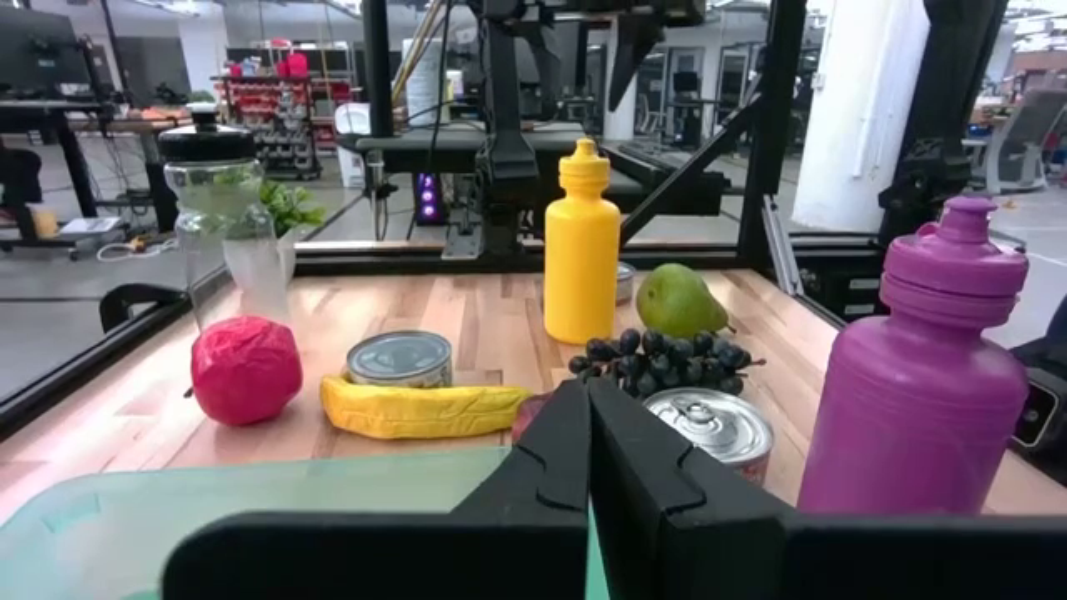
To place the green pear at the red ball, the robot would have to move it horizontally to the left in the image.
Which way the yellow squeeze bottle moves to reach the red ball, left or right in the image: left.
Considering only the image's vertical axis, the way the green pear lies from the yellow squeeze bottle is down.
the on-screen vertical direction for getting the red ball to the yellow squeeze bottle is up
